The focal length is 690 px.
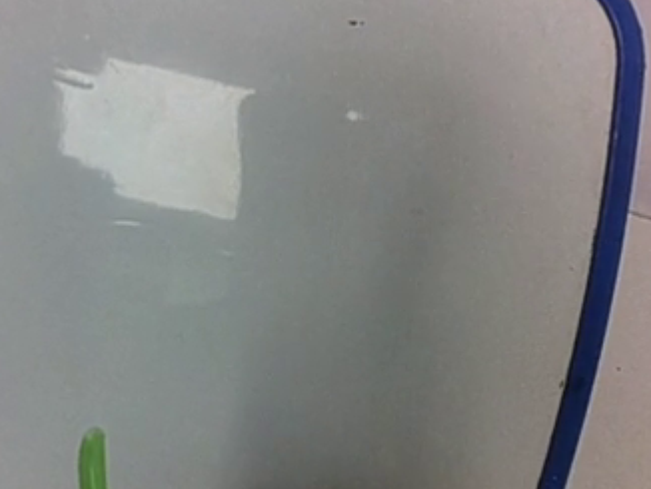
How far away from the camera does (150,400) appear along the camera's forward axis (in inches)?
4.88

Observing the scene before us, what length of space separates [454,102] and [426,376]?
50 mm

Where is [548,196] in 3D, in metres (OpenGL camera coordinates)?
(0.041, 0.009, -0.122)

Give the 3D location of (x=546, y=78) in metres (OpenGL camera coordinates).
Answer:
(0.041, 0.030, -0.119)

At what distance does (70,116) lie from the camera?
11.5 cm

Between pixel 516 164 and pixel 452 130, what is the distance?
1.3 cm

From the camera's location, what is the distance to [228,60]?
11.6 cm

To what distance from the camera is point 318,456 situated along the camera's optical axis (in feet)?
0.418

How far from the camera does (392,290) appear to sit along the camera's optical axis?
0.124 metres

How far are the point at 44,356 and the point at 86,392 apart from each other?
0.011m

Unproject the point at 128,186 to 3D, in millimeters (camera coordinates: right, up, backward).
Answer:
(-35, 10, -118)

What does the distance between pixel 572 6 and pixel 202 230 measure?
79 mm

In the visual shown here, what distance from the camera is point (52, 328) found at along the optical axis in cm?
12.1

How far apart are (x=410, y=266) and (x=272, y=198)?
27 mm

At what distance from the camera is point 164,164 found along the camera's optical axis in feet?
0.387

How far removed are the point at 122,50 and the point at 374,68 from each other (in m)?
0.044

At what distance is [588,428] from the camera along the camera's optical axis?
29.7 cm

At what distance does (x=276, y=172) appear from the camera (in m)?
0.119
